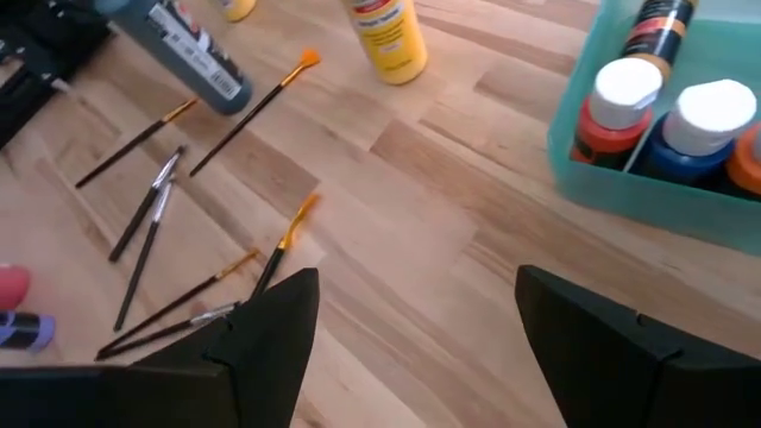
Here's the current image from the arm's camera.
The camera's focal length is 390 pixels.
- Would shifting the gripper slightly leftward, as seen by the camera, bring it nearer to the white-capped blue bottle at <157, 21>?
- yes
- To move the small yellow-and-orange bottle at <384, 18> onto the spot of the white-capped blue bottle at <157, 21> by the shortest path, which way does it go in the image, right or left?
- left
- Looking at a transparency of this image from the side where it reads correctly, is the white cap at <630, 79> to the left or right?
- right
